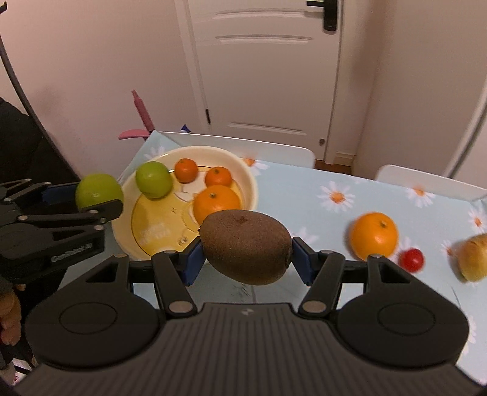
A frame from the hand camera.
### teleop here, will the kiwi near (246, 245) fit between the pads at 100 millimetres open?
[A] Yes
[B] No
[A] Yes

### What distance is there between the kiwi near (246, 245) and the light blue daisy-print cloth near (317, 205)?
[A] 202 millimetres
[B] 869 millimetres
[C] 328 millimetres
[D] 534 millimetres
[A] 202 millimetres

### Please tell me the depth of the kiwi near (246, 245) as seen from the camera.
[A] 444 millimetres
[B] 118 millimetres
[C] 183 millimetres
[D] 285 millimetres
[B] 118 millimetres

